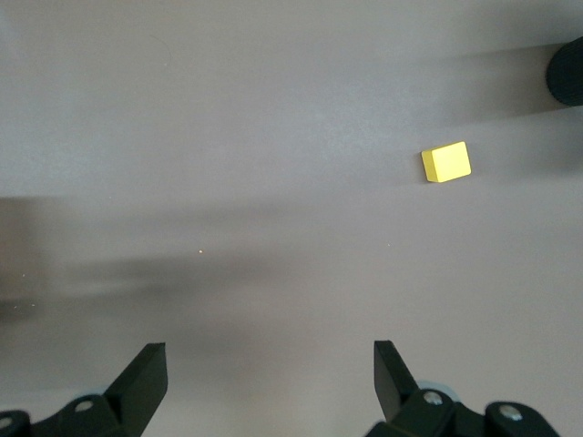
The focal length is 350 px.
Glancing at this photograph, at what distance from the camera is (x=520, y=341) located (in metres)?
0.60

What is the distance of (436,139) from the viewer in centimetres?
55.4

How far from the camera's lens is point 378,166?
56.3 cm

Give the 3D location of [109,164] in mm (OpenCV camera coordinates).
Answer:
(-300, -91, 572)

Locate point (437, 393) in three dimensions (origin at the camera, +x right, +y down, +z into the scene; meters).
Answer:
(0.045, 0.055, 0.110)

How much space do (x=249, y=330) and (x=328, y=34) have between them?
497mm

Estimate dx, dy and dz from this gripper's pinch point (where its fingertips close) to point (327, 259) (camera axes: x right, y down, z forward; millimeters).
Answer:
(67, 7, 423)

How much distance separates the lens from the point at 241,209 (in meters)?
0.58

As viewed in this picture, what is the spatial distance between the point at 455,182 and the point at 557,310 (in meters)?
0.28

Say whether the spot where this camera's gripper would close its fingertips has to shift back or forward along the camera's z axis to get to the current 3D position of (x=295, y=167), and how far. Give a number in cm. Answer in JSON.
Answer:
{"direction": "forward", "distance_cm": 40.2}

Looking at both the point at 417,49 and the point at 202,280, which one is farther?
the point at 202,280

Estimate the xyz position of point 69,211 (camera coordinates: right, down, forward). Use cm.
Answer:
(-37.5, -1.4, 58.5)

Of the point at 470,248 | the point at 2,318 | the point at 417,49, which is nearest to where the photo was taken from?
the point at 417,49

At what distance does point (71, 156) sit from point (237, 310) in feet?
1.23

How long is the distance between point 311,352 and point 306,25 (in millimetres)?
533

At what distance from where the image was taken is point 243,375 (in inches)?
24.44

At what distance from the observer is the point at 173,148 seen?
566 mm

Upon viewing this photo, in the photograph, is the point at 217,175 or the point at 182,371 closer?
the point at 217,175

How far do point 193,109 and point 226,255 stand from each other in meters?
0.24

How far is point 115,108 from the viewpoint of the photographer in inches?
21.99

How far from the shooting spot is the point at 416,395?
109 millimetres

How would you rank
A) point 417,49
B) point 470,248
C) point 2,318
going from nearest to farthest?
point 417,49 < point 470,248 < point 2,318

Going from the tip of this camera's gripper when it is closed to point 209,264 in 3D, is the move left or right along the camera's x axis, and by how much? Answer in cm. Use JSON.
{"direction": "left", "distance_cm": 13.0}

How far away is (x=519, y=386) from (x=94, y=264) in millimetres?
768

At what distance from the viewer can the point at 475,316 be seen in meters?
0.59

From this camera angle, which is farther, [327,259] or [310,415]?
[310,415]

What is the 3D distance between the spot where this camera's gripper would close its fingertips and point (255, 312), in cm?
45.3
